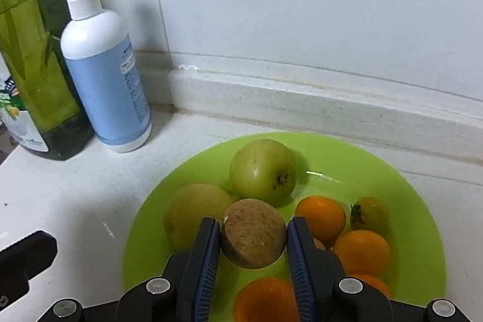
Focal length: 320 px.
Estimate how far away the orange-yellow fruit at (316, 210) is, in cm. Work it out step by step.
Physical size ~ 3.4 cm
Opposite edges: (304, 198), (340, 233)
Size in pixels = sqrt((340 - 304)**2 + (233 - 198)**2) = 50 px
Depth = focal length * physical size / size in pixels = 320 * 3.4 / 50 = 21.8 cm
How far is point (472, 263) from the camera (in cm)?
19.0
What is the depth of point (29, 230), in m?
0.228
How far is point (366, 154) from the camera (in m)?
0.252
